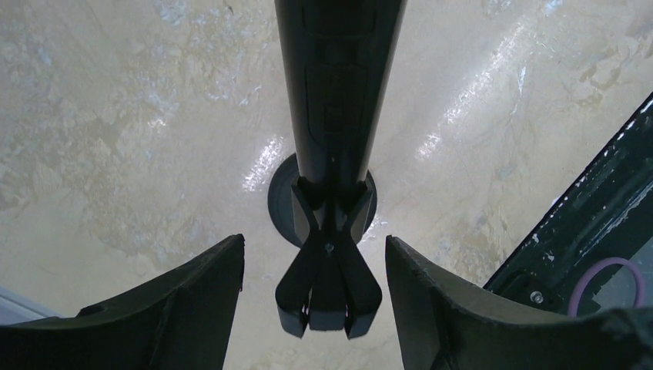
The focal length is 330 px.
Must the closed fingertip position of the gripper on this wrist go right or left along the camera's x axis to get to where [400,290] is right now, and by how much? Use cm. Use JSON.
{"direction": "right", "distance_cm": 3.2}

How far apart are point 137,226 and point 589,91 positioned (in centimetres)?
47.6

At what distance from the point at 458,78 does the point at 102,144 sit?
1.148 feet

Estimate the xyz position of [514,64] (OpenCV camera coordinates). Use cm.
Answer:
(17.4, -11.8, 31.3)

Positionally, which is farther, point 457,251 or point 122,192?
point 457,251

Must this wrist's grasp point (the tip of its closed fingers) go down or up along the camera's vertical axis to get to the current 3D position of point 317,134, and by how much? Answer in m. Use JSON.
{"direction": "up", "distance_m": 0.043}

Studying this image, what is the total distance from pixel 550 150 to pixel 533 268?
13.3 cm

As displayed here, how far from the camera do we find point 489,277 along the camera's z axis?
37.4 centimetres

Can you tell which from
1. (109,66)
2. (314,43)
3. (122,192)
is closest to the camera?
(314,43)

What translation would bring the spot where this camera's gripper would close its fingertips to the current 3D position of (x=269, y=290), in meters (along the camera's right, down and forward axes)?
(-0.062, 0.089, 0.219)

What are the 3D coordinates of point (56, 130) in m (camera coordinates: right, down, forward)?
(-0.263, -0.055, 0.313)

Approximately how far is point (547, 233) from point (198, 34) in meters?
0.41

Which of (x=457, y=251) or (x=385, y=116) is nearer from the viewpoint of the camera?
(x=385, y=116)

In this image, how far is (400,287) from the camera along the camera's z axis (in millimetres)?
117

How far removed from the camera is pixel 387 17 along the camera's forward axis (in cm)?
7.9

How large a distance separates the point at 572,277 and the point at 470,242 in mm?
128

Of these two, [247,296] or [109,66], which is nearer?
[109,66]

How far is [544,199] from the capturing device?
0.35 m

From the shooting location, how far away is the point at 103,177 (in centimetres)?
32.7

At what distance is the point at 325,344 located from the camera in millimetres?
389

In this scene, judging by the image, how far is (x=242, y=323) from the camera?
377mm

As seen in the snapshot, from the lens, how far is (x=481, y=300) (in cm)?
7.8

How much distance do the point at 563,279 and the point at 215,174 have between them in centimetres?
39.9

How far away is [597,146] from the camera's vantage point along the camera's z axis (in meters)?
0.34

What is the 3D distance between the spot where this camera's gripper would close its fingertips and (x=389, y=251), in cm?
3.3

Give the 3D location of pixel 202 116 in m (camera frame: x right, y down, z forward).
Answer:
(-0.124, -0.068, 0.315)

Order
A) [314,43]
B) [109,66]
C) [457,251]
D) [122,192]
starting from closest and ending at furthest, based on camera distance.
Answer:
[314,43] → [109,66] → [122,192] → [457,251]
